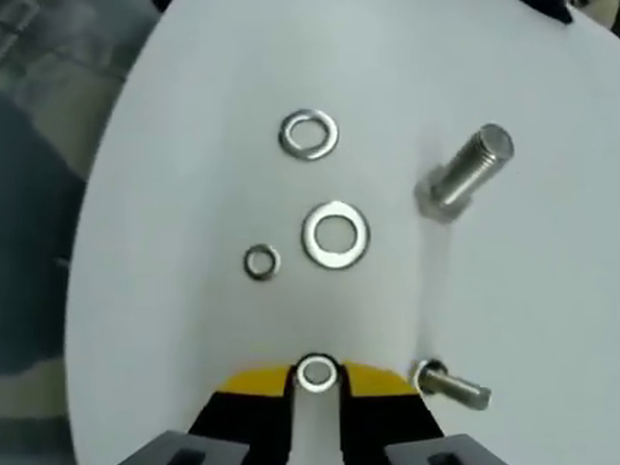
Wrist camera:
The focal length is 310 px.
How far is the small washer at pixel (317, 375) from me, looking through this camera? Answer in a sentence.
In camera coordinates, the small washer at pixel (317, 375) has a depth of 12.6cm.
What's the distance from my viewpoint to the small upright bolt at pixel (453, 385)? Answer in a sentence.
The camera sees the small upright bolt at pixel (453, 385) at a depth of 10.2cm.
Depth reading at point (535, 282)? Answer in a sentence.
Along the camera's viewing axis, point (535, 282) is 15.1cm out.
